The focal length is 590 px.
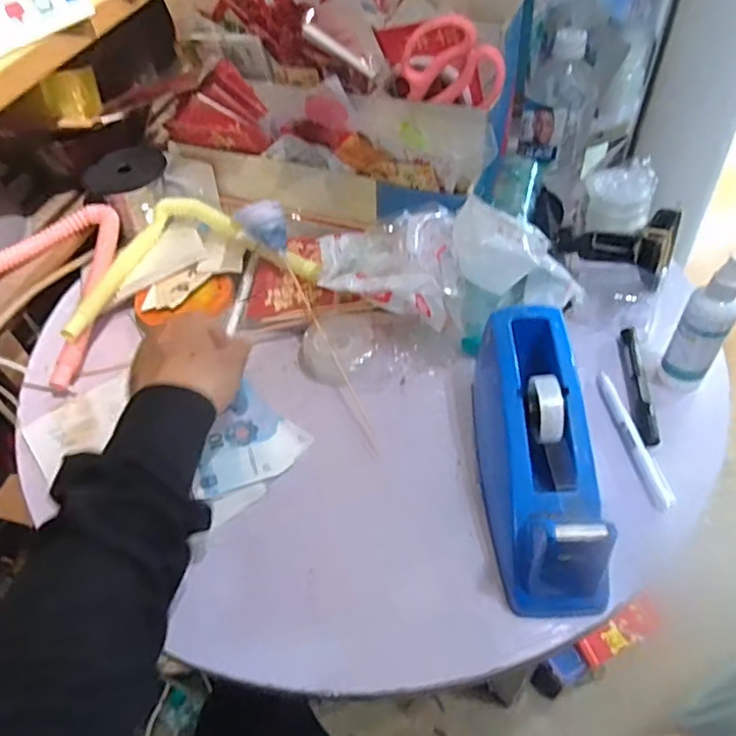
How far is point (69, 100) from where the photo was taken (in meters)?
0.682

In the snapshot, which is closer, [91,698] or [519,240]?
[91,698]

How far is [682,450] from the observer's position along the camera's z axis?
48.1 centimetres

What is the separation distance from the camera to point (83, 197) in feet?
2.268

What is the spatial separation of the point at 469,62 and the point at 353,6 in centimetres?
12.6

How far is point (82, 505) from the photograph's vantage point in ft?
1.074

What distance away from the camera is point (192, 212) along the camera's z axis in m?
0.659

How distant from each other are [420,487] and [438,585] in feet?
0.264

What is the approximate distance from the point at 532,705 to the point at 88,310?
0.941m

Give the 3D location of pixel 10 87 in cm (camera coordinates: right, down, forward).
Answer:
(-32.4, -25.5, 53.7)

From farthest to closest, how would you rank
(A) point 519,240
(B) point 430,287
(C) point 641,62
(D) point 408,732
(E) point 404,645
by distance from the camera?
(D) point 408,732, (C) point 641,62, (B) point 430,287, (A) point 519,240, (E) point 404,645

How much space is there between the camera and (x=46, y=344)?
0.621 m

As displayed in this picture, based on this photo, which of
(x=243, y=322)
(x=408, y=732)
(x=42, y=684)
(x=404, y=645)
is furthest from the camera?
(x=408, y=732)

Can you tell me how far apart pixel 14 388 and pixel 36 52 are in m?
0.323

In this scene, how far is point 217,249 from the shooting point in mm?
629

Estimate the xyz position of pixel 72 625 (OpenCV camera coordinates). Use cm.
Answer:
(-15.5, 13.5, 31.1)

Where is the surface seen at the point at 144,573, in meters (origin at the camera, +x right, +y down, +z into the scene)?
(-0.126, 0.116, 0.335)

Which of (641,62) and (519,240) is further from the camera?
(641,62)

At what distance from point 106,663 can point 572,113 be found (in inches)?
24.32

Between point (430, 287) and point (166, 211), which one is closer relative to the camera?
point (430, 287)

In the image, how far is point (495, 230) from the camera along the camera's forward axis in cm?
44.9

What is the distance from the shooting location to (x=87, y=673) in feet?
0.986

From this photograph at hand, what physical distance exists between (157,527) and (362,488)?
0.611 feet
